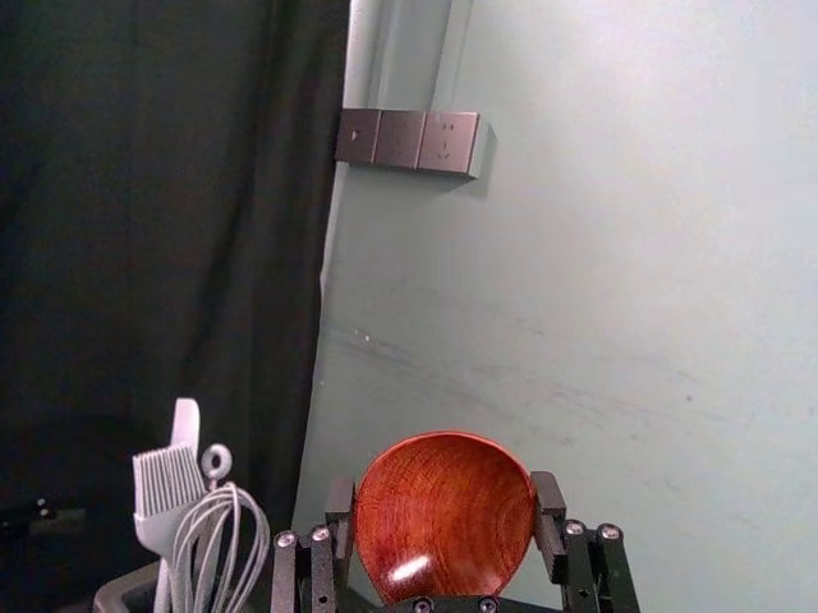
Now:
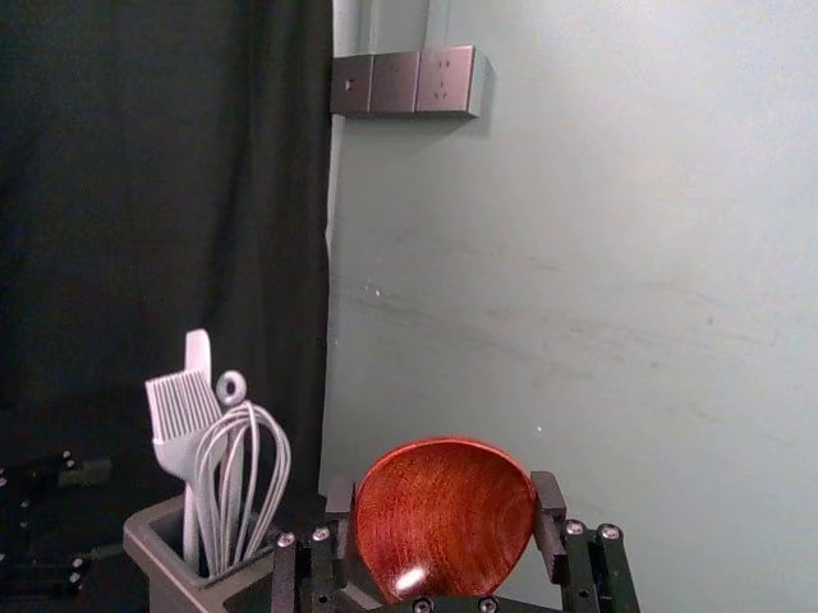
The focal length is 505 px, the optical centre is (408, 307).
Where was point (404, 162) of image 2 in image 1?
[403, 214]
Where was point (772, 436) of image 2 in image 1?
[743, 518]
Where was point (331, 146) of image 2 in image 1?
[333, 190]
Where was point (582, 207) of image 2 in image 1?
[572, 276]
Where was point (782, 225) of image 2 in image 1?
[761, 314]
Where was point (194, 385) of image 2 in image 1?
[181, 461]
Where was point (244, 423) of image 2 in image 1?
[227, 506]
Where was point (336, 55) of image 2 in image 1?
[345, 106]
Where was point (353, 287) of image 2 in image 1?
[343, 330]
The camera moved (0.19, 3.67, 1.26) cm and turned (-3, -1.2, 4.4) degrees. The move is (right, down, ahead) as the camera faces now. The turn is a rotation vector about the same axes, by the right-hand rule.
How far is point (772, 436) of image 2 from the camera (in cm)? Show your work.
Same point in image 1: (743, 518)
Lens distortion: small
Without the rotation = (743, 518) rotated by (3, 1.2, -4.4) degrees = (766, 464)
Shift in y = 464 − 436 = 28 px
Pixels from centre = 464 − 307 = 157 px
Depth = (focal length × move down − pixels from centre × move ahead) / shift = (505 × 3.67 − 157 × 1.26) / 28 = (1853.35 − 197.82) / 28 = 1655.53 / 28 = 59.1 cm
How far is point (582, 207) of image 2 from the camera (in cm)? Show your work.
Same point in image 1: (572, 276)
Lens distortion: small
Without the rotation = (572, 276) rotated by (3, 1.2, -4.4) degrees = (581, 236)
Shift in y = 236 − 207 = 29 px
Pixels from centre = 236 − 307 = -71 px
Depth = (focal length × move down − pixels from centre × move ahead) / shift = (505 × 3.67 − (-71) × 1.26) / 29 = (1853.35 − (-89.46)) / 29 = 1942.81 / 29 = 67.0 cm
